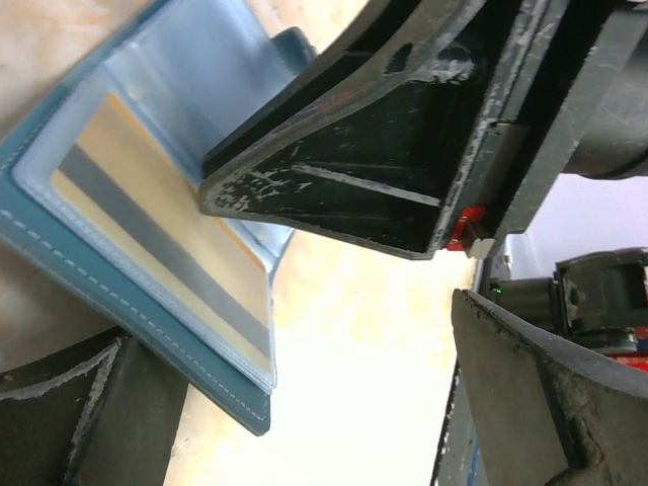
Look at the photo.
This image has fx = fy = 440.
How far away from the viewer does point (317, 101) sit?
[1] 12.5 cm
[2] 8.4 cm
1
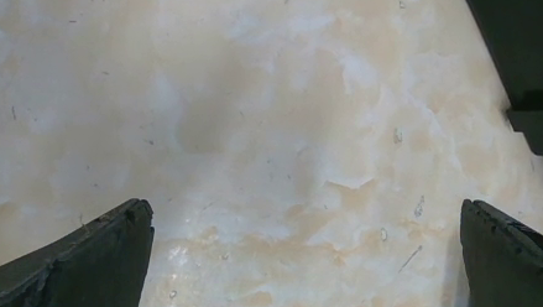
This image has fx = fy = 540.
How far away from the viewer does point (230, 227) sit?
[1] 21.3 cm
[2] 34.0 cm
1
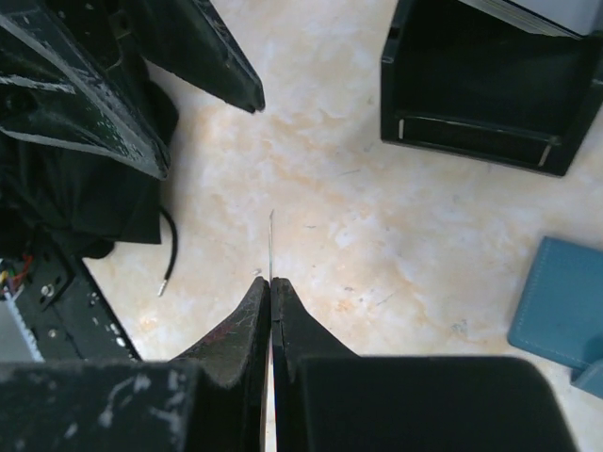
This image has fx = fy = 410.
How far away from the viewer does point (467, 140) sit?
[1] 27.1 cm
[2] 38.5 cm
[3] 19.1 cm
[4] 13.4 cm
1
